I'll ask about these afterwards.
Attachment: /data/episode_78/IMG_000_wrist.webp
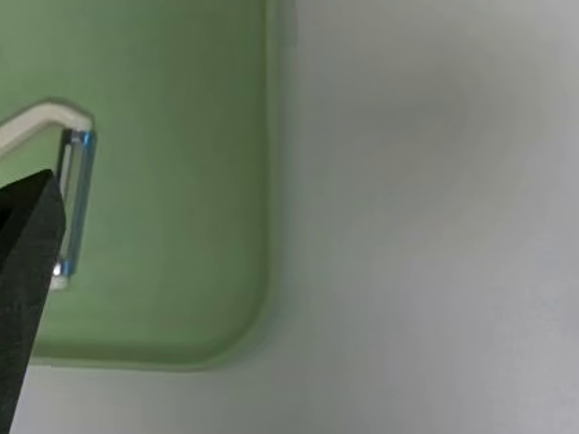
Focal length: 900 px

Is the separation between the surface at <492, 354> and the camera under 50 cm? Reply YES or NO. YES
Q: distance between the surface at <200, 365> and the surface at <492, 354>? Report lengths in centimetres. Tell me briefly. Roughly 10.1 cm in a straight line.
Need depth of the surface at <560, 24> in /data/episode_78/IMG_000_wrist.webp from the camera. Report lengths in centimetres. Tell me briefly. Looks like 28.4 cm.
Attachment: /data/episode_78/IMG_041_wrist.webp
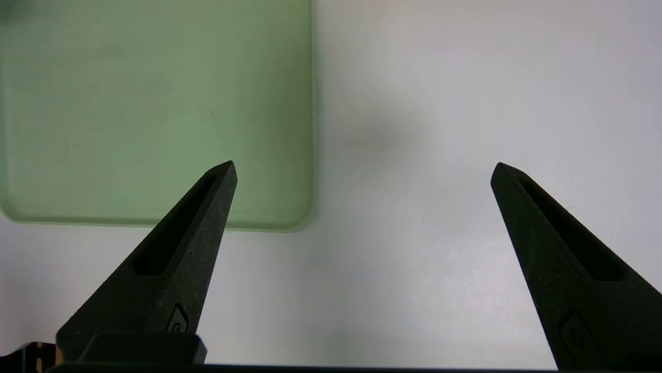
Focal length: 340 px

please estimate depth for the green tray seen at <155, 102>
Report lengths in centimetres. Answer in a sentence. It's roughly 34.5 cm from the lens.
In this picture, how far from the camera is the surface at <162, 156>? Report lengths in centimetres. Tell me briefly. Approximately 34.5 cm.
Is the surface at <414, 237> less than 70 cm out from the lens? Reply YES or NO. YES
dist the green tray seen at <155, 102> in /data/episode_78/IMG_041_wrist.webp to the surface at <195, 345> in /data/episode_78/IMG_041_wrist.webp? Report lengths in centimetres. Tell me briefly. Roughly 35.0 cm in a straight line.
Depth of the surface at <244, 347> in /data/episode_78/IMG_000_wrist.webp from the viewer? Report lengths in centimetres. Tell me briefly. 31.1 cm, roughly.
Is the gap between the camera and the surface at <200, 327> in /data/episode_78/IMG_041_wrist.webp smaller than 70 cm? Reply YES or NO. YES
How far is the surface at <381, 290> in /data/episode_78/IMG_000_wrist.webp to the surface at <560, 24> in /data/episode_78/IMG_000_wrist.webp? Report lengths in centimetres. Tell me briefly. Around 10.3 cm.
